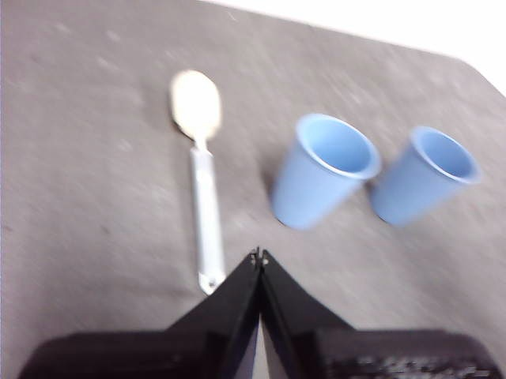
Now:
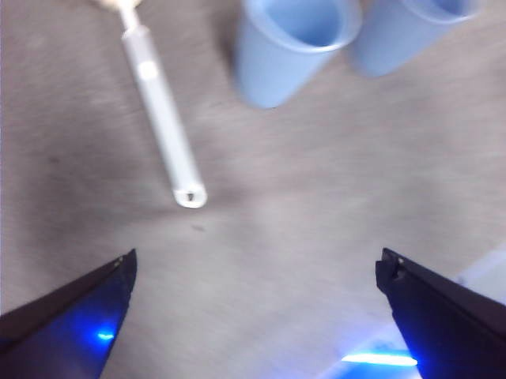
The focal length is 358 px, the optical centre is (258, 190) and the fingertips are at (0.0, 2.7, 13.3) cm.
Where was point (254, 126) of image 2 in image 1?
[280, 240]
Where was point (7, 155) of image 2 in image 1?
[69, 218]
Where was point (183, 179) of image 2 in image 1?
[210, 267]
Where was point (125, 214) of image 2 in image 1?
[150, 287]
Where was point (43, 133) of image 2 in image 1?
[106, 208]
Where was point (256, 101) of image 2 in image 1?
[285, 221]
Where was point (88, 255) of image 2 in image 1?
[104, 316]
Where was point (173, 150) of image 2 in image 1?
[208, 241]
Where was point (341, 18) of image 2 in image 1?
[370, 156]
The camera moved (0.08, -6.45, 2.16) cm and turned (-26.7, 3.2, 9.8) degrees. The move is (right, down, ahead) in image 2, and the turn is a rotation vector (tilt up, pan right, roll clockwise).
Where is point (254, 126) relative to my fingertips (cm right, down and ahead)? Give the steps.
In image 1: (280, 240)
Lens distortion: small
With the camera's turn undone = (280, 240) rotated by (26.7, -3.2, -9.8) degrees = (254, 66)
Parallax in y = 66 - 126 = -60 px
Pixels from centre = 66 - 190 = -124 px
Depth = (focal length * move down - pixels from centre * move ahead) / parallax = (358 * (-6.45) - (-124) * 2.16) / (-60) = (-2309.1 - (-267.84)) / (-60) = -2041.26 / (-60) = 34.0 cm
Right of the camera = (x - centre x) * depth / focal length = (254 - 258) * 34.0 / 358 = -0.4 cm
Down from the camera = (y - centre y) * depth / focal length = (126 - 190) * 34.0 / 358 = -6.1 cm
From the fingertips = (right, down, depth) - fingertips = (-0.4, -6.1, 34.0) - (0.0, 2.7, 13.3) = (-0.4, -8.8, 20.7) cm
Between the fingers? no
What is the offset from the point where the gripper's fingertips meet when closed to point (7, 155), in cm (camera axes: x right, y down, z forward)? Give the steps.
In image 1: (69, 218)
Lens distortion: small
With the camera's turn undone = (69, 218) rotated by (26.7, -3.2, -9.8) degrees = (24, 81)
Parallax in y = 81 - 155 = -74 px
Pixels from centre = 81 - 190 = -109 px
Depth = (focal length * move down - pixels from centre * move ahead) / parallax = (358 * (-6.45) - (-109) * 2.16) / (-74) = (-2309.1 - (-235.44)) / (-74) = -2073.66 / (-74) = 28.0 cm
Right of the camera = (x - centre x) * depth / focal length = (7 - 258) * 28.0 / 358 = -19.6 cm
Down from the camera = (y - centre y) * depth / focal length = (155 - 190) * 28.0 / 358 = -2.7 cm
From the fingertips = (right, down, depth) - fingertips = (-19.6, -2.7, 28.0) - (0.0, 2.7, 13.3) = (-19.6, -5.4, 14.7) cm
Between the fingers? no
